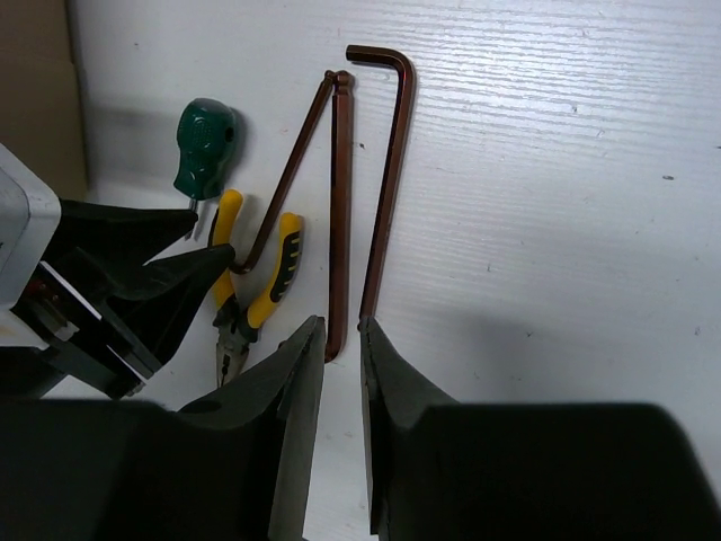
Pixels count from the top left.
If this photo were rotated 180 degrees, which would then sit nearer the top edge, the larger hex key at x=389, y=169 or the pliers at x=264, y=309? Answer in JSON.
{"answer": "the pliers"}
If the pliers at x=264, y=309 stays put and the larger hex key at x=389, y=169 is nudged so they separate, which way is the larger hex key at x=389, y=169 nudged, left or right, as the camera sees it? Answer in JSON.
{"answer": "right"}
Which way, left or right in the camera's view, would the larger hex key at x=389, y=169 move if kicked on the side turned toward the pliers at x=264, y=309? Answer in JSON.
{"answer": "right"}
